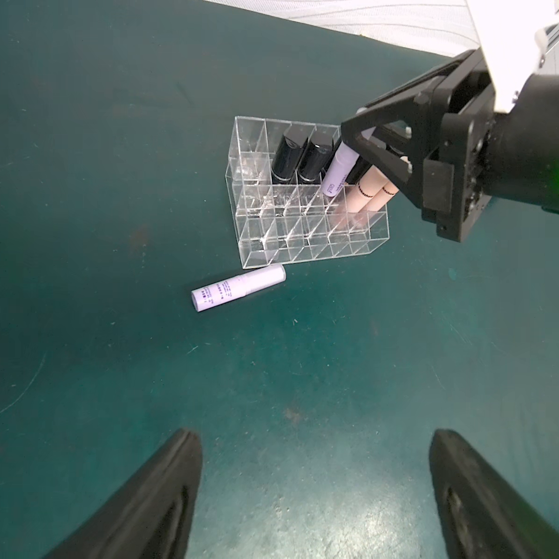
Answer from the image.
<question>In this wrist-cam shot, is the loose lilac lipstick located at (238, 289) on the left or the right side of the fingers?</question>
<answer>left</answer>
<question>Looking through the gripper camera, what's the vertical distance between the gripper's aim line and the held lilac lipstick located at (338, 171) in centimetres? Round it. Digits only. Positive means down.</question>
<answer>-4</answer>
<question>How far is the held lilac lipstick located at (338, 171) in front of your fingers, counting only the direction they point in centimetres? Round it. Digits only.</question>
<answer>18</answer>
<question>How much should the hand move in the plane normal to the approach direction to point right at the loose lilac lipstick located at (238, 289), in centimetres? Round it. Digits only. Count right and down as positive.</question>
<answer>(-7, 4)</answer>
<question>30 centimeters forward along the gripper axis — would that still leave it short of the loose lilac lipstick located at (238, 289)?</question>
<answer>no</answer>
